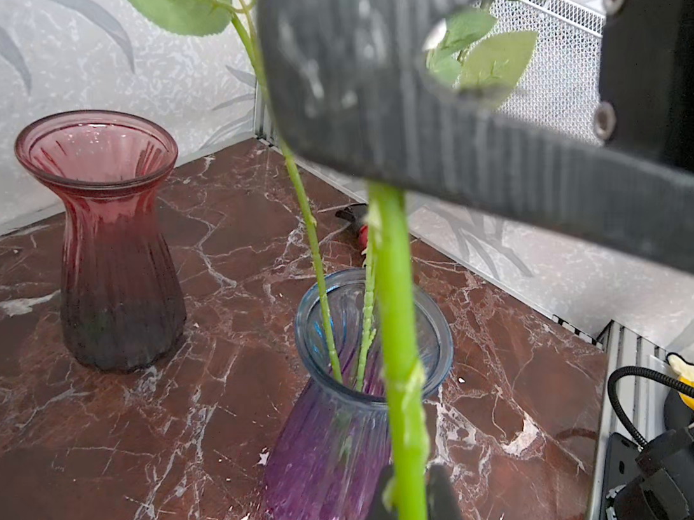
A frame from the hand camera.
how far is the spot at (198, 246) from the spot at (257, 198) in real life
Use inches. Around 5.2 inches.
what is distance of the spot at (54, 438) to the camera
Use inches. Its depth is about 16.5 inches.
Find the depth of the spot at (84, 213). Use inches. It's roughly 14.0 inches from the lens.
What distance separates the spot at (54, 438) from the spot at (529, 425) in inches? Roughly 18.8 inches in a straight line.
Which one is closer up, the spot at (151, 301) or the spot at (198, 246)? The spot at (151, 301) is nearer the lens.
